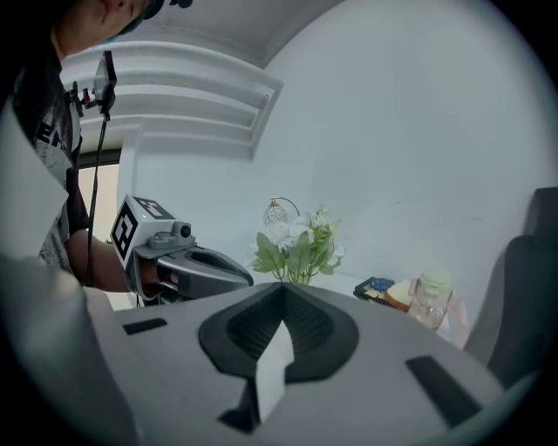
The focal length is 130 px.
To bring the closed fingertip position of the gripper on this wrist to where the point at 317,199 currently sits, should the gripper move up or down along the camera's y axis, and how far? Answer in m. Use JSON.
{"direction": "up", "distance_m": 0.157}

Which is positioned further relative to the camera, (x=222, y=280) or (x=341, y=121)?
(x=341, y=121)

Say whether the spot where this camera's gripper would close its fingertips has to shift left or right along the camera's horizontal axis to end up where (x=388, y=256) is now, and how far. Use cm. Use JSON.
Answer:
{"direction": "right", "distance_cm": 41.0}

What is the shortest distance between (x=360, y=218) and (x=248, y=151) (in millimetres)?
1102

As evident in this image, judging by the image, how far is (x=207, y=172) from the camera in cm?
91.2

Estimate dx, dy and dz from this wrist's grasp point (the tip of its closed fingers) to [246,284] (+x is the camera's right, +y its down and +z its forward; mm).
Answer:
(-31, 16, 25)

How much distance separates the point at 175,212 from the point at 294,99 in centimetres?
109.4

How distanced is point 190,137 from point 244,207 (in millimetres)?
741

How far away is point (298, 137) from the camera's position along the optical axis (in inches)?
26.93

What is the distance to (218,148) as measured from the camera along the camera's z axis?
3.157ft

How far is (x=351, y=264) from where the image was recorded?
53.1 centimetres

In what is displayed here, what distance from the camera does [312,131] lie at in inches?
23.87

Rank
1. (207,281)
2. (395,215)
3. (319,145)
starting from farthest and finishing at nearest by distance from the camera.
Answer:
(319,145) → (395,215) → (207,281)

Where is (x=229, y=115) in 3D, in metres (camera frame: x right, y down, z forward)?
(-0.476, -0.972, 0.978)

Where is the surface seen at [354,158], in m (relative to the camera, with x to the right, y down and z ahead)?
(0.300, -0.258, 0.472)

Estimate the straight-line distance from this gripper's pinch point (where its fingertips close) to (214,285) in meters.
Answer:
0.063

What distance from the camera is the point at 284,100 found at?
2.382 ft

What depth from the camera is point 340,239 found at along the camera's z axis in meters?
0.567

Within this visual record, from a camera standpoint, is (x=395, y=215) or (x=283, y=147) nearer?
(x=395, y=215)

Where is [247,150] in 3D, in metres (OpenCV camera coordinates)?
(-0.318, -0.657, 1.122)

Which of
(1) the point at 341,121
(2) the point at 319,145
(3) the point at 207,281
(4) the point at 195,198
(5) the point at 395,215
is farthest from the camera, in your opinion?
(4) the point at 195,198

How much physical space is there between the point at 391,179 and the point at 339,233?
307mm

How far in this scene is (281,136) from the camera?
2.617 ft

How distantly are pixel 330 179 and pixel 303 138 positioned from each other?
0.980 feet

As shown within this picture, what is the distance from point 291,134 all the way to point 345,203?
0.538 metres

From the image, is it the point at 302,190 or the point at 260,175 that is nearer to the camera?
the point at 302,190

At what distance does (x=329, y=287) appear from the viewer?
49.1 centimetres
